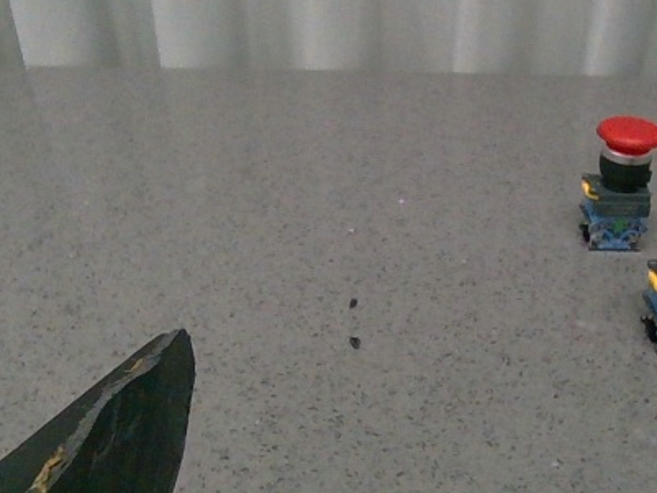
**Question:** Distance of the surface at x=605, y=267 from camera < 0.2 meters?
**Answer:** no

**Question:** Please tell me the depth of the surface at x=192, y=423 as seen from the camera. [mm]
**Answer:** The camera sees the surface at x=192, y=423 at a depth of 293 millimeters.

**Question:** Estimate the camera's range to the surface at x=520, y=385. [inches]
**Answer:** The estimated depth of the surface at x=520, y=385 from the camera is 11.8 inches.

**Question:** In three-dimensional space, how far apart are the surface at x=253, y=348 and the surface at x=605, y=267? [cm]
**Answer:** The segment joining the surface at x=253, y=348 and the surface at x=605, y=267 has a length of 20.8 centimeters.

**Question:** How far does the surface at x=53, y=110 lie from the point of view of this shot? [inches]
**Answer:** The surface at x=53, y=110 has a depth from the camera of 24.3 inches.

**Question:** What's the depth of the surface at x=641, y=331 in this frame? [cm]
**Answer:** The depth of the surface at x=641, y=331 is 32.7 centimeters.

